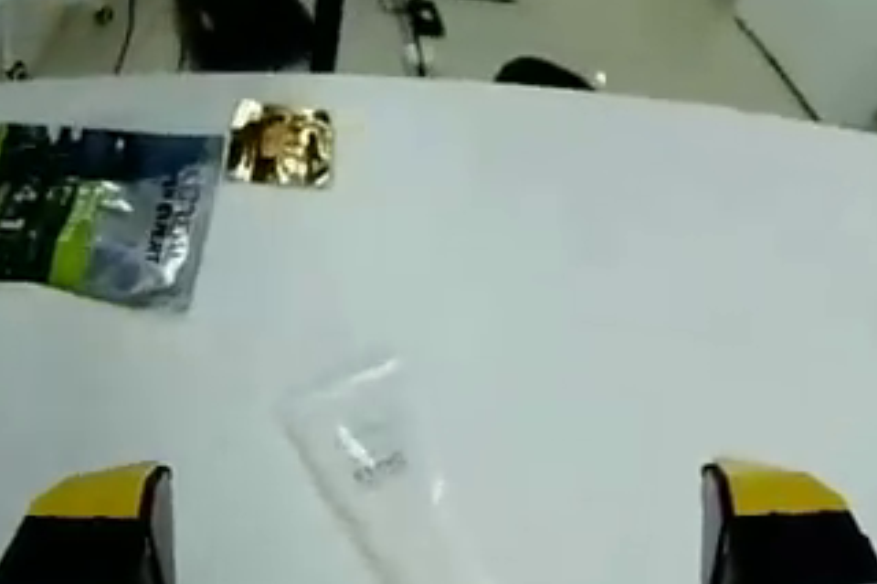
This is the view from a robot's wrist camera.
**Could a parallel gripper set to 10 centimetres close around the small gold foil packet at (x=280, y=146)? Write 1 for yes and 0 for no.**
1

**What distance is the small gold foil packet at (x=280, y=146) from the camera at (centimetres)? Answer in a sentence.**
The distance between the lens and the small gold foil packet at (x=280, y=146) is 33.3 centimetres.

